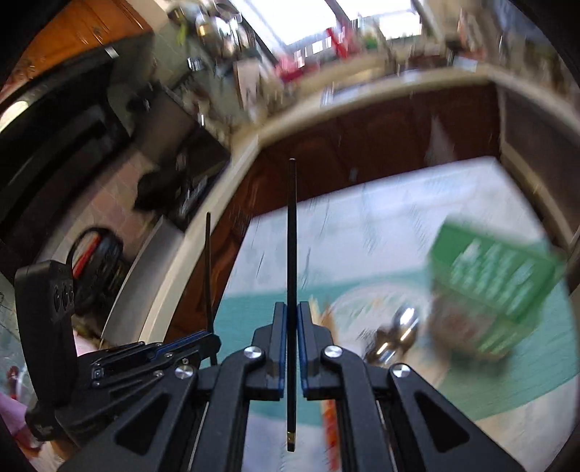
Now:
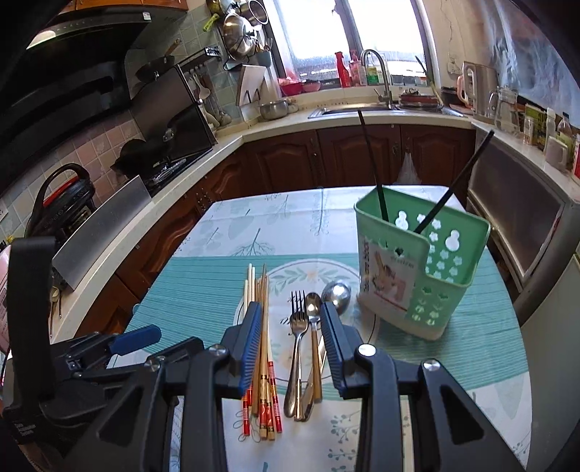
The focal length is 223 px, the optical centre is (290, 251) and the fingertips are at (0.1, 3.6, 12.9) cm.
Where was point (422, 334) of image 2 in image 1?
[489, 356]
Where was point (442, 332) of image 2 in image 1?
[507, 351]
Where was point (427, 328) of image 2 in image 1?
[494, 354]
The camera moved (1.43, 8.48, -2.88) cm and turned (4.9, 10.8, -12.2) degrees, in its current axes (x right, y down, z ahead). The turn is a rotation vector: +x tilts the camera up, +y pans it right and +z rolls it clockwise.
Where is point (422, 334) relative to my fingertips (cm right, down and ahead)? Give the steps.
Same point in image 1: (489, 356)
Lens distortion: too large to triangulate
Depth: about 21.4 cm
Right of the camera: about 15.5 cm
Down from the camera: about 9.7 cm
From the fingertips = (right, down, depth) - fingertips = (15.5, 9.7, 21.4) - (0.1, 3.6, 12.9) = (15.4, 6.1, 8.5) cm
Between the fingers? no
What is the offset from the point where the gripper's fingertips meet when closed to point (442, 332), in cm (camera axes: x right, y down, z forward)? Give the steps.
Same point in image 1: (507, 351)
Lens distortion: too large to triangulate
Depth: about 20.4 cm
Right of the camera: about 17.8 cm
Down from the camera: about 9.5 cm
From the fingertips = (right, down, depth) - fingertips = (17.8, 9.5, 20.4) - (0.1, 3.6, 12.9) = (17.7, 5.9, 7.5) cm
Between the fingers? no
